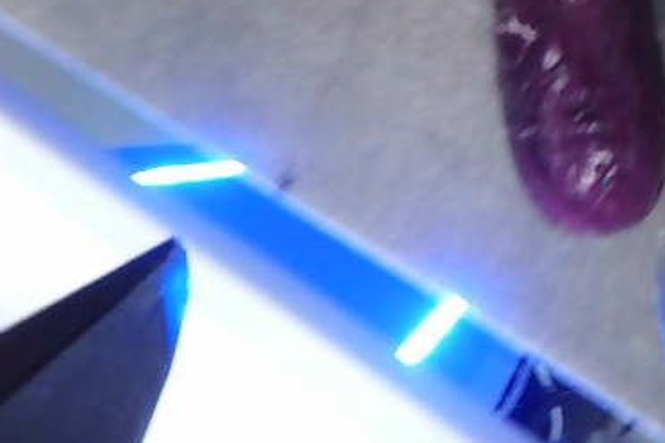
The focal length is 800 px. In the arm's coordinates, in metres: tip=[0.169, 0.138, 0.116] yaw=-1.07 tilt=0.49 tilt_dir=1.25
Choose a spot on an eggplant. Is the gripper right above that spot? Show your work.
Eggplant: at (580, 52)
Going straight down, the gripper lands at: (539, 218)
Gap right in the image ~ 0.011 m
Gap up in the image ~ 0.041 m
Image right, in the arm's axes = (cos(yaw), sin(yaw)) = (cos(-1.07), sin(-1.07)) = (0.480, -0.877)
Image up, in the arm's axes = (-sin(yaw), cos(yaw)) = (0.877, 0.480)
Move = gap right * image right + gap up * image up = 0.011 * (0.480, -0.877) + 0.041 * (0.877, 0.480) = (0.041, 0.010) m
Target = tip + move = (0.169, 0.138) + (0.041, 0.010) = (0.210, 0.148) m
Length of the move = sqrt(0.041**2 + 0.010**2) = 0.042 m
Lined up (within 0.02 m)? 0.042 >= 0.02, so no
